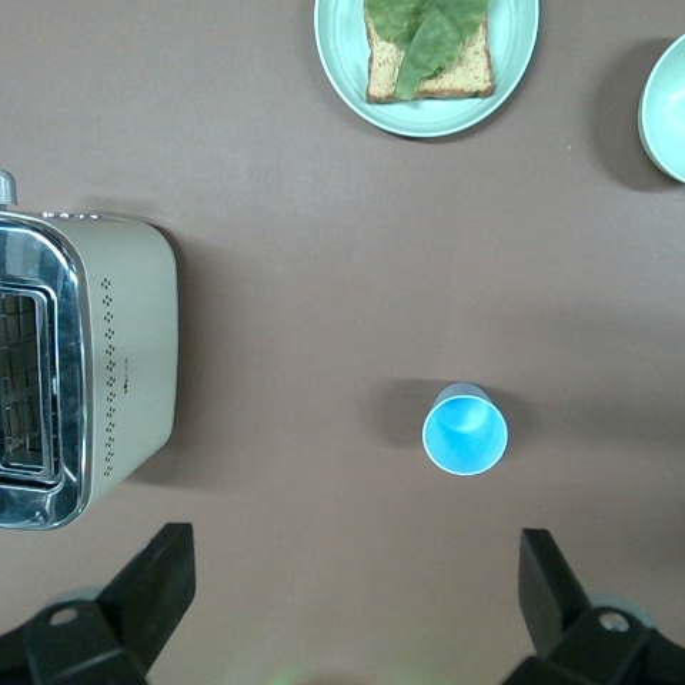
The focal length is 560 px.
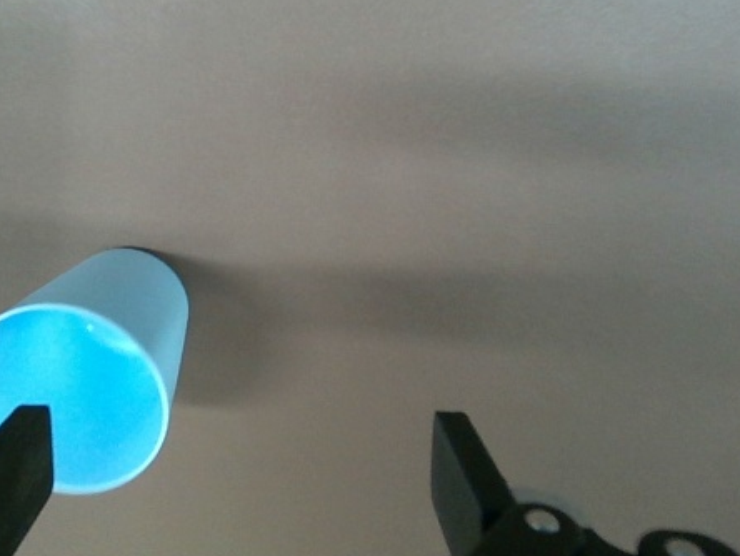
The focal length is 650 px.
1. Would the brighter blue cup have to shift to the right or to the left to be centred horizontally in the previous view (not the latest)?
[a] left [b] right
[a]
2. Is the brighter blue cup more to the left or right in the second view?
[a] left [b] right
[a]
